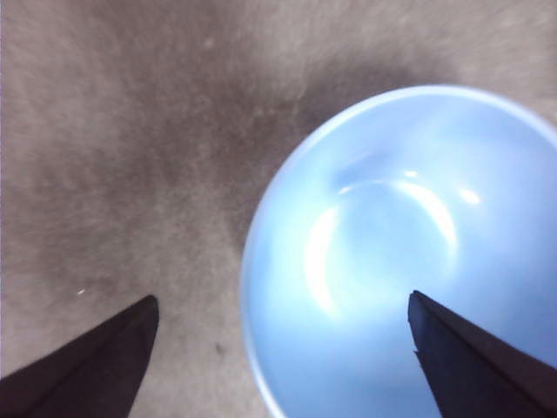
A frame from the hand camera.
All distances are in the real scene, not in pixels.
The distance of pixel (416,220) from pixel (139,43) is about 144 mm.
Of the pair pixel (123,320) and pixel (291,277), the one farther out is pixel (291,277).
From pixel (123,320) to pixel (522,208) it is 155 mm.
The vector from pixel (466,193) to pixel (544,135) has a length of 40 mm.
